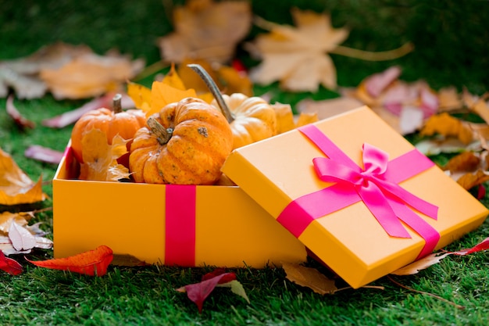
Check whether the width of the yellow pumpkin at column 181, row 145 is under 6 cm.
=> nope
Say the depth of the orange autumn leaf at column 90, row 76. Roughly is fine. Use a full sentence.
=> By my estimate, the orange autumn leaf at column 90, row 76 is 118 cm from the camera.
Tell me the actual length of the yellow gift box at column 167, row 223. Roughly is fine. Use a full sentence.
=> The longest measurement of the yellow gift box at column 167, row 223 is around 20 cm.
How far are the orange autumn leaf at column 90, row 76 and the fallen leaf at column 305, row 51 from each other? Roughly is fine. Use a full sentence.
=> distance from the orange autumn leaf at column 90, row 76 to the fallen leaf at column 305, row 51 is roughly 27 cm
